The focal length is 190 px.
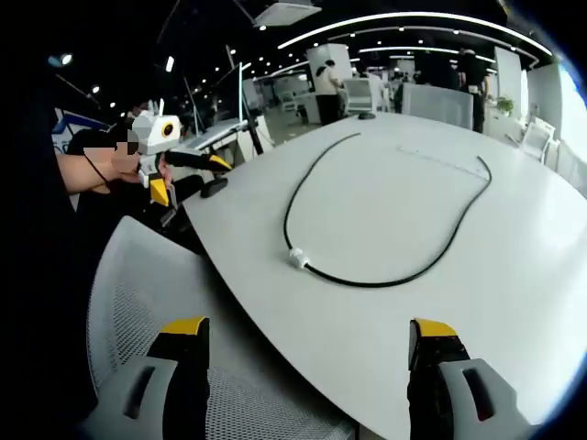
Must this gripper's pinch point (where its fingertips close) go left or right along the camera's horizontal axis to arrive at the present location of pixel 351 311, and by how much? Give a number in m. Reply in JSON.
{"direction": "right", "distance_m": 0.056}

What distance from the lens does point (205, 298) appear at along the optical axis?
30.6 cm

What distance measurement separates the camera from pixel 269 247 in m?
0.354

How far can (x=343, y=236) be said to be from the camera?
0.318 metres

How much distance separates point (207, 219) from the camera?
522mm

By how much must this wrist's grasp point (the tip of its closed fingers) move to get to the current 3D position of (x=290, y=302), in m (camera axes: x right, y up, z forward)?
(-0.021, -0.041, 0.128)

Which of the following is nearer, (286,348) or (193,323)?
(193,323)

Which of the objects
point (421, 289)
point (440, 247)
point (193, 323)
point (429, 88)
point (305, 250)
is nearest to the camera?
point (193, 323)

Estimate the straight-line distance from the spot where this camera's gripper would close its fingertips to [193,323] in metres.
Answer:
0.076

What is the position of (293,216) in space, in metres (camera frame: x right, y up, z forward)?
(-0.018, 0.023, 0.404)

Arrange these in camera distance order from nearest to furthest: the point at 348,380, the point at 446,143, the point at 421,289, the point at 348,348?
the point at 348,380
the point at 348,348
the point at 421,289
the point at 446,143

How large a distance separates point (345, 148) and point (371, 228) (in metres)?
0.422

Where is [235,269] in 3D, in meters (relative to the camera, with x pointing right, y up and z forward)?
(-0.123, -0.075, 0.335)

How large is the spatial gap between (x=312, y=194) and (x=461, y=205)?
332mm

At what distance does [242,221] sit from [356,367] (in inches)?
15.38

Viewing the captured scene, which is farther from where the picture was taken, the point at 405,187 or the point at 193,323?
the point at 405,187

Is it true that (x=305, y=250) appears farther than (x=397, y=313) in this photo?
Yes

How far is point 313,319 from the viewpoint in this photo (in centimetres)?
22.5

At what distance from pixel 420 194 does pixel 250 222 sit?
0.375 m

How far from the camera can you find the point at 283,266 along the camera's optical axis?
1.009ft

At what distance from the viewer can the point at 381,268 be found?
25.1 centimetres

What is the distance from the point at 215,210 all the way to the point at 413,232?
1.714ft

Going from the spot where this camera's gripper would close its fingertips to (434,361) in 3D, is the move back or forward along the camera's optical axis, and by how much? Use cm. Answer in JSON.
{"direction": "back", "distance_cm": 7.3}

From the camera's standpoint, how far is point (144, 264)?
25.8cm

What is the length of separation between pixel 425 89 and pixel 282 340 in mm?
1272

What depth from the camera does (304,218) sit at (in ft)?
1.274

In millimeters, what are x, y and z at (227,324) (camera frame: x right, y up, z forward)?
(-117, -150, 256)
